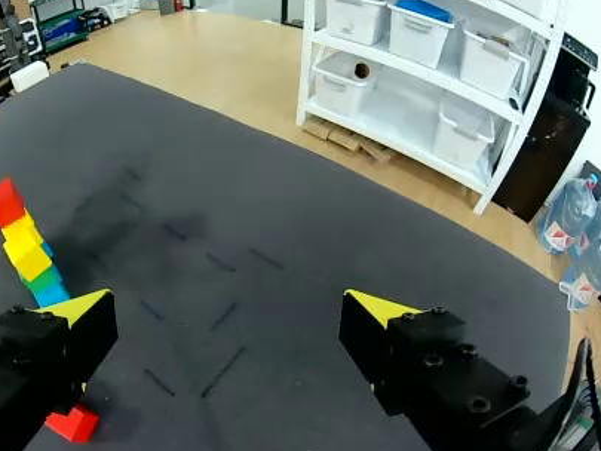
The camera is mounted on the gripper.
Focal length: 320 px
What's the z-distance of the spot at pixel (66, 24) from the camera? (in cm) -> The camera is 221.4 cm from the spot at pixel (66, 24).
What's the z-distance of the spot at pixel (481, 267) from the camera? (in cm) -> The camera is 34.7 cm from the spot at pixel (481, 267).
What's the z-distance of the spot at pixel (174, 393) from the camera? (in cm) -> The camera is 22.5 cm from the spot at pixel (174, 393).
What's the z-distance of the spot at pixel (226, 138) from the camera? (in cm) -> The camera is 44.1 cm from the spot at pixel (226, 138).
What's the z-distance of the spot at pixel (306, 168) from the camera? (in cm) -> The camera is 41.9 cm from the spot at pixel (306, 168).
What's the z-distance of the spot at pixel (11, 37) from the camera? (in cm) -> The camera is 133.5 cm from the spot at pixel (11, 37).
